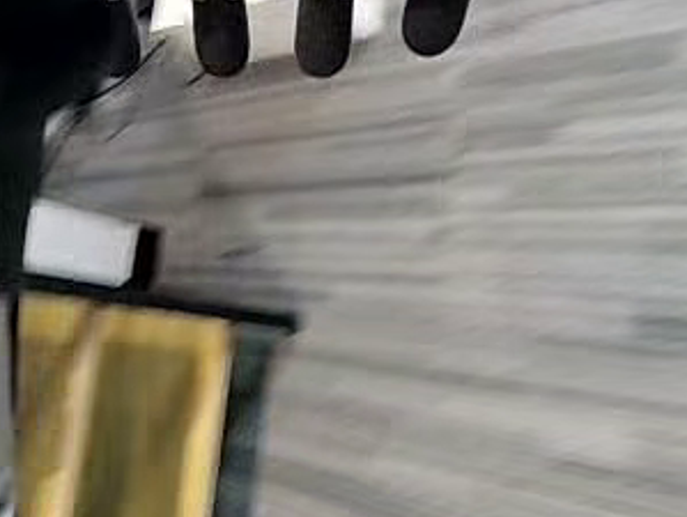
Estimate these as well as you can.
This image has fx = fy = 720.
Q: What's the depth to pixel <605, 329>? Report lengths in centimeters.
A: about 65.7 centimeters
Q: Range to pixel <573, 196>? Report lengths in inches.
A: about 27.0 inches
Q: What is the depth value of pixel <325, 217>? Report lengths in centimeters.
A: about 81.7 centimeters
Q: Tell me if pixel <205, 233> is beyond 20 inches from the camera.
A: yes
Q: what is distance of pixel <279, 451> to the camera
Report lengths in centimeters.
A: about 80.0 centimeters
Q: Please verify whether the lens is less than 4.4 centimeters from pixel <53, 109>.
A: no
